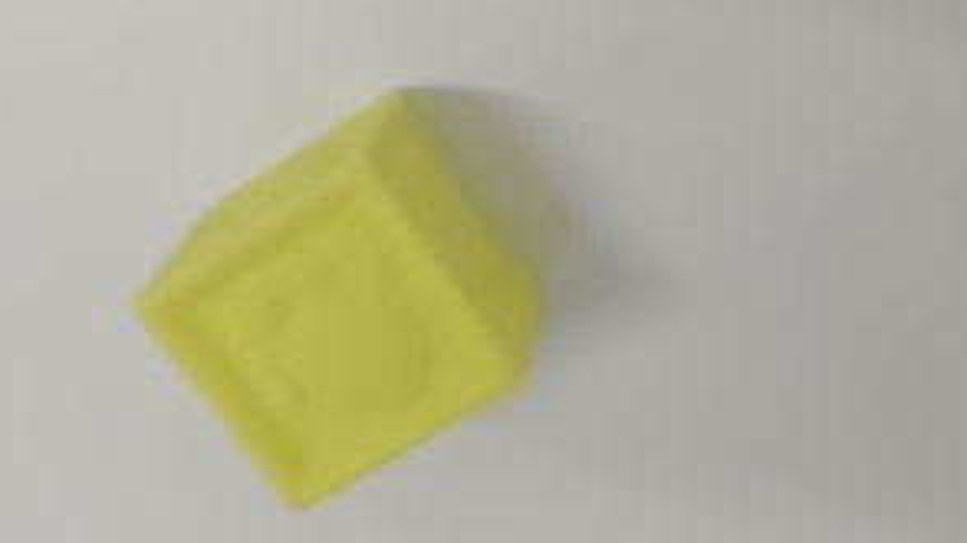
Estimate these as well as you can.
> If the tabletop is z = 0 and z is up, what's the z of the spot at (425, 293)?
approx. 0.048 m
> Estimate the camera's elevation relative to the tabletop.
approx. 0.341 m
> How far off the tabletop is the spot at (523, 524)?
approx. 0.000 m
